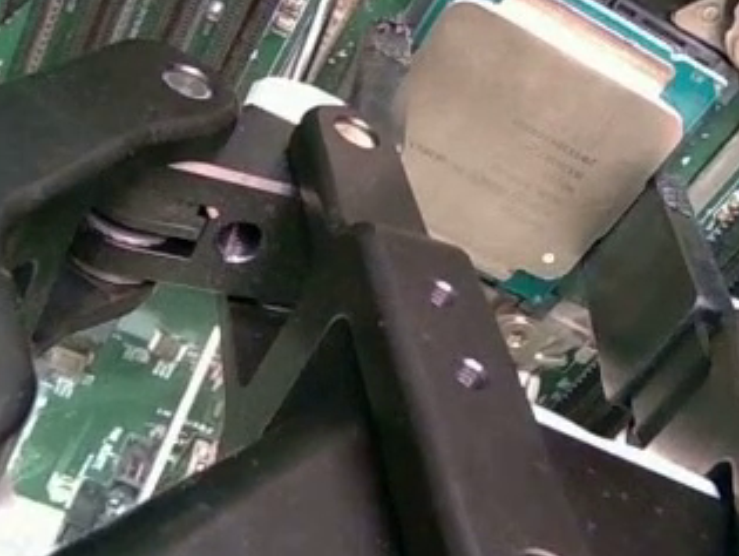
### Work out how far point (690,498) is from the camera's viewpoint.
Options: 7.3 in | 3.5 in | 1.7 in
3.5 in

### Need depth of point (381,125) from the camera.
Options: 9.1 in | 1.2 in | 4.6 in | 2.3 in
4.6 in

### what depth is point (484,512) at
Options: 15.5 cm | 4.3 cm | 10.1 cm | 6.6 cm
6.6 cm

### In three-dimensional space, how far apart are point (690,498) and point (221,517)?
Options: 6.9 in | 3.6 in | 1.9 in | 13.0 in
1.9 in

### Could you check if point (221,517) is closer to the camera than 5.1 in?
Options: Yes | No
Yes

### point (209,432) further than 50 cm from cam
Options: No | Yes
No

